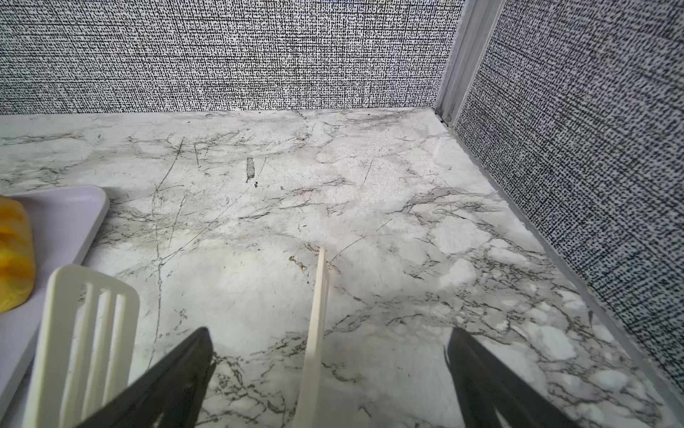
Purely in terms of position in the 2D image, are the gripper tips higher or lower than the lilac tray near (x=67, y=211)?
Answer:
lower
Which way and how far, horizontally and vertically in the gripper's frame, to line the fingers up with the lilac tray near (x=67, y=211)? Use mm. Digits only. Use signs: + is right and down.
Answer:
(-254, 22)
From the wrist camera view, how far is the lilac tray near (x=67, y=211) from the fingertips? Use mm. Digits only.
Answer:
294
